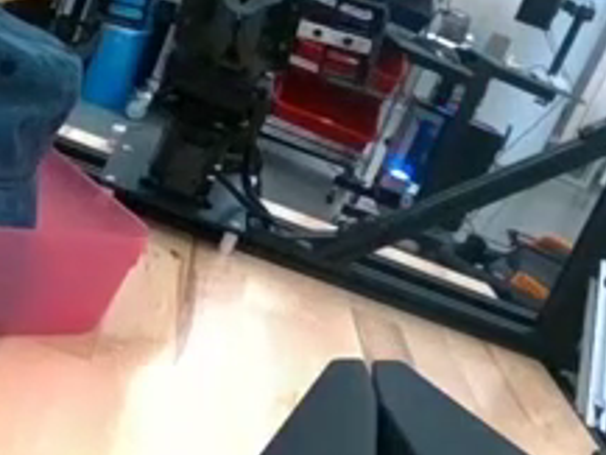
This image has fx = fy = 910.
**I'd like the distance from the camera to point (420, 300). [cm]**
Roughly 80.2 centimeters.

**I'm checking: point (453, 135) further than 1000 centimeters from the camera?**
No

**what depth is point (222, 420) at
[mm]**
Roughly 497 millimeters.

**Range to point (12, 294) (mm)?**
It's about 474 millimeters away.

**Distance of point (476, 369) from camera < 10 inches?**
No

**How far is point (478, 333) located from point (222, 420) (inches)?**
Best guess: 14.8 inches.

